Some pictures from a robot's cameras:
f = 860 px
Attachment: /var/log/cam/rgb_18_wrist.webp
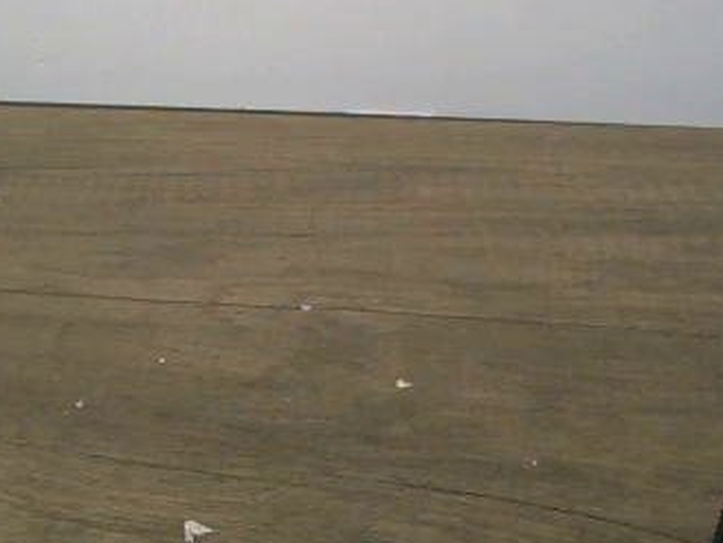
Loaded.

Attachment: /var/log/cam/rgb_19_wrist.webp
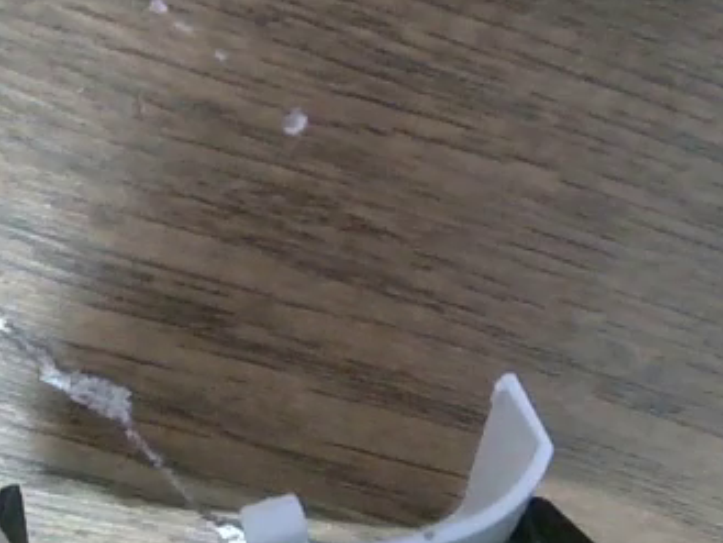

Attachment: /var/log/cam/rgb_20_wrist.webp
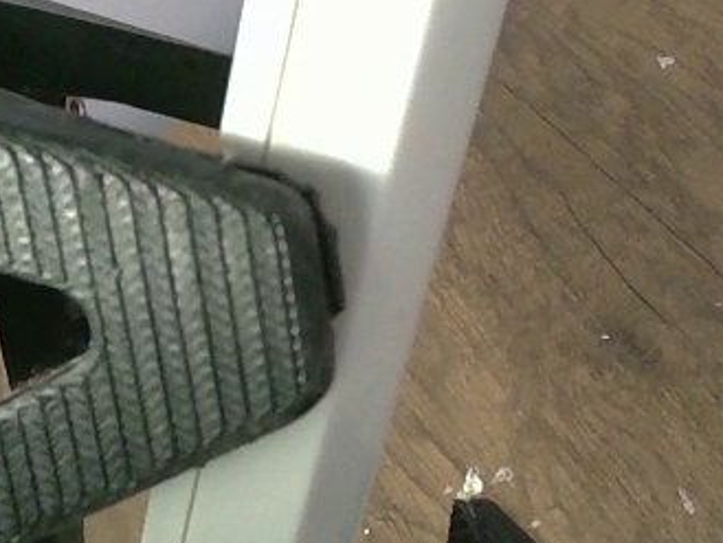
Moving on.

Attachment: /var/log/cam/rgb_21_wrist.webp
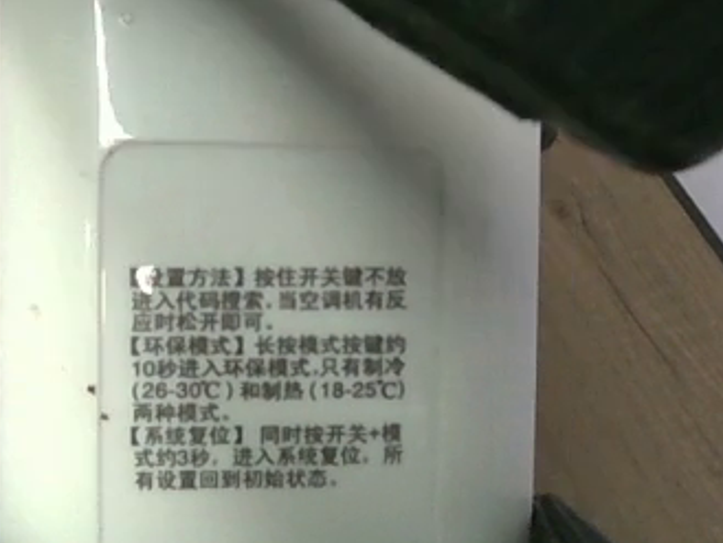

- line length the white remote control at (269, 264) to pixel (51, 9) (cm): 3.2
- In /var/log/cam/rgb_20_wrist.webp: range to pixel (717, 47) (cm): 45.8
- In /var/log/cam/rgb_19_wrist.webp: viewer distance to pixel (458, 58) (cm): 8.7
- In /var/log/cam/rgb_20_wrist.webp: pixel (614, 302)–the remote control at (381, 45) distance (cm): 37.0
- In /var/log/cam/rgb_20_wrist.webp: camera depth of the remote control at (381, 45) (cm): 5.4
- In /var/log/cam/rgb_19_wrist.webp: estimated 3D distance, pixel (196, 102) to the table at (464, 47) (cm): 2.8
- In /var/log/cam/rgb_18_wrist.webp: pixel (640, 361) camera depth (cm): 30.4
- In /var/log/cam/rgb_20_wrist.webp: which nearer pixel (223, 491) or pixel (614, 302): pixel (223, 491)
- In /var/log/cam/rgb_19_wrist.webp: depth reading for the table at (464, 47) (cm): 8.6
